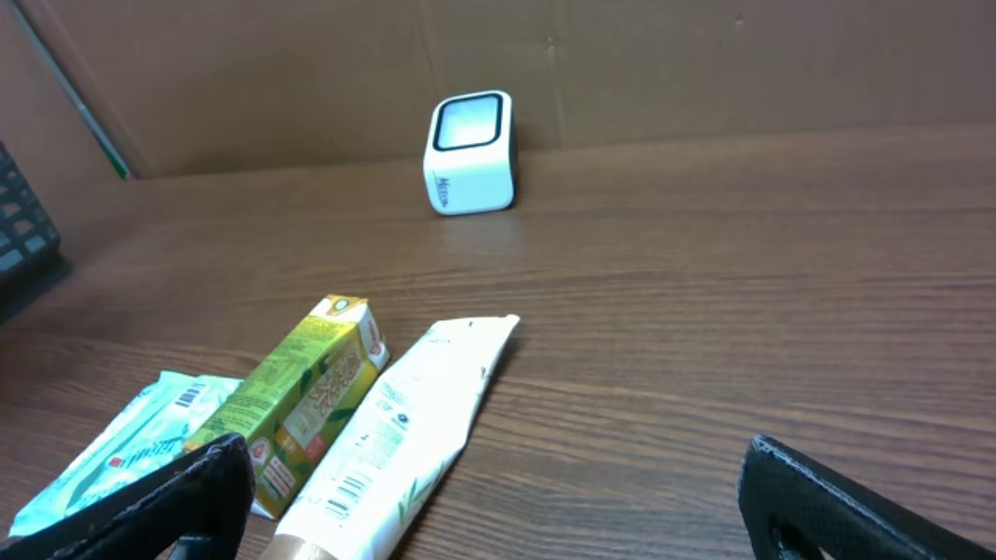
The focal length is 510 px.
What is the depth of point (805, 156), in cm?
49.4
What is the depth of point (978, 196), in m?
0.392
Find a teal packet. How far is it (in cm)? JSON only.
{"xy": [136, 445], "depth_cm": 31.7}
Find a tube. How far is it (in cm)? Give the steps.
Location: (399, 444)
Opposite edges: (355, 414), (442, 474)
Span in pixels = sqrt((442 - 355)**2 + (474 - 414)**2) = 106 px
True span ~ 5.8 cm
Depth = focal length * true span / span in pixels = 510 * 5.8 / 106 = 27.9 cm
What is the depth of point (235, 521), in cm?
9.0
